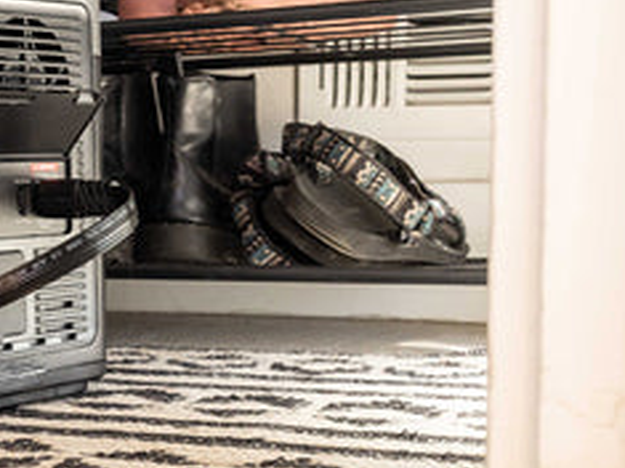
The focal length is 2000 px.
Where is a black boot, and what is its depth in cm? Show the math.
Location: (182, 160)
Opposite edges: (182, 75), (184, 261)
Size in the image = √((184 - 182)² + (261 - 75)²) = 186 px
True size ≈ 15.6 cm
Distance = focal length × true size / size in the image = 2000 × 15.6 / 186 = 167.7 cm
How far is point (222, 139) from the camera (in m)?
1.695
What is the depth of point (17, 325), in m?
1.268
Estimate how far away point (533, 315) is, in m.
0.895
